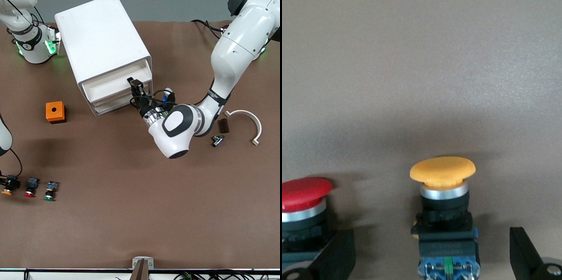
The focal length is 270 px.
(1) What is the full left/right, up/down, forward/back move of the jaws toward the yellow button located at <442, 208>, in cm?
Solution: 0.7 centimeters right, 1.7 centimeters up, 0.4 centimeters back
